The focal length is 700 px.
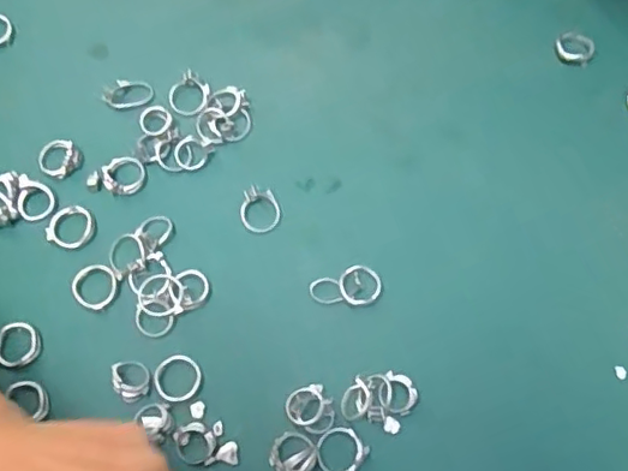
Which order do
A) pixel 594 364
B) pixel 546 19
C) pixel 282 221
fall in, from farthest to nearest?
1. pixel 546 19
2. pixel 282 221
3. pixel 594 364

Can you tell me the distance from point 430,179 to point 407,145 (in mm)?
23

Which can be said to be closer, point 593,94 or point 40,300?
point 40,300

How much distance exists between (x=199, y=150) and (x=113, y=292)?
0.290 feet

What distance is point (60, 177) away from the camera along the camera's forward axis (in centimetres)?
37.4

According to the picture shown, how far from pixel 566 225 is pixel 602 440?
0.103m

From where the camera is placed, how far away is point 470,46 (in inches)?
15.55

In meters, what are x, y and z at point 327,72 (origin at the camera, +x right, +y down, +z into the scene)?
(0.007, -0.092, 0.395)

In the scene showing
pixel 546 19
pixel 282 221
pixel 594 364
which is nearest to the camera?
pixel 594 364

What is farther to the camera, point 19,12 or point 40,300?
point 19,12

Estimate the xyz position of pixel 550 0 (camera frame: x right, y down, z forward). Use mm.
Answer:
(137, -136, 409)

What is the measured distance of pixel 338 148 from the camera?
1.234 feet

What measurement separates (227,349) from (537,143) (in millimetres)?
192

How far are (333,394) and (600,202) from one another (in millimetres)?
167

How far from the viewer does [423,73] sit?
1.279 ft

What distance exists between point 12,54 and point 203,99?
0.401 ft

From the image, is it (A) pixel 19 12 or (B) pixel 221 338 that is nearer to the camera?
(B) pixel 221 338

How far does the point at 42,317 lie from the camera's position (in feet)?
1.126

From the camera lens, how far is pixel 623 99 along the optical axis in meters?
0.381

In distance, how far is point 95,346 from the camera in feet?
1.111

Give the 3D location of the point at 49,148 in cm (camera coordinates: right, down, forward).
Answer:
(-14.4, -4.8, 37.8)

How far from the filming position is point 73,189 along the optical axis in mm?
372

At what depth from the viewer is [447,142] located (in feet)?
1.223
